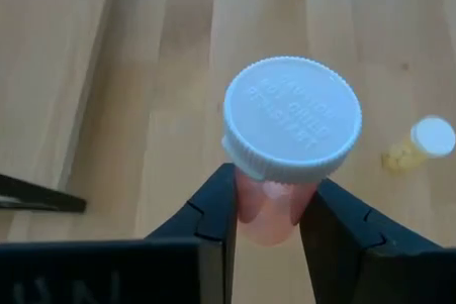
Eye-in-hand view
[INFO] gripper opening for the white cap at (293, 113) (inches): 1.1
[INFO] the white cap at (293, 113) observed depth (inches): 2.7
